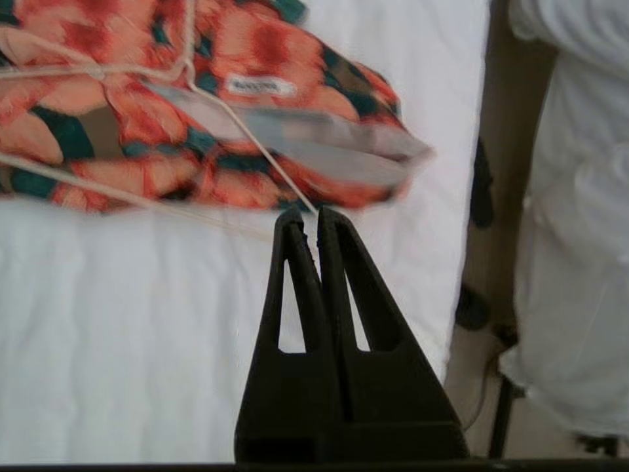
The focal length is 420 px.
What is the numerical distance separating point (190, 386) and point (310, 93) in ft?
0.95

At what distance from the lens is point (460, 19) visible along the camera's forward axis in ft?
1.64

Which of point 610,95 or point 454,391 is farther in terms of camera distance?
point 454,391

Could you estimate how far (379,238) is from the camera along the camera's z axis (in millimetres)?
462

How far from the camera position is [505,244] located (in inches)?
52.01

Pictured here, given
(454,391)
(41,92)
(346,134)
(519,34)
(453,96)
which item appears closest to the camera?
(41,92)

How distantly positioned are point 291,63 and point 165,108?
11.5 centimetres

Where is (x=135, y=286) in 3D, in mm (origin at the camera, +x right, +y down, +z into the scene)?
(-160, 45, 364)

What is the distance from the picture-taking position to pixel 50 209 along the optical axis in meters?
0.33

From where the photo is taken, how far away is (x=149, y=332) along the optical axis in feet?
1.22

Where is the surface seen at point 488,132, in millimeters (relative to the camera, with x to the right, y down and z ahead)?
(506, -305, 1273)

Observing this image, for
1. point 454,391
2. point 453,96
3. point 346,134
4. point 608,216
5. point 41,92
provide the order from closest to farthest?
point 41,92 → point 346,134 → point 453,96 → point 608,216 → point 454,391

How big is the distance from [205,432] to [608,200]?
0.77m

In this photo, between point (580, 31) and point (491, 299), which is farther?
point (491, 299)

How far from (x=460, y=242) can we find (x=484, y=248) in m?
0.84

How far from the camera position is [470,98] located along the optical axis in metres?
0.52

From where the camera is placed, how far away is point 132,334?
14.37 inches

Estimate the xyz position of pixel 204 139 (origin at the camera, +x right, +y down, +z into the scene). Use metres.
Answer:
(-0.093, -0.081, 0.347)

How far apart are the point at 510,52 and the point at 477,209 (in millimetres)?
482

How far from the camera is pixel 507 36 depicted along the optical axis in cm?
128.6

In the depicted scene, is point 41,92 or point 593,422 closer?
point 41,92

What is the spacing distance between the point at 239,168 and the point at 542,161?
0.80 m

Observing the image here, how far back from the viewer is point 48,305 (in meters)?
0.34
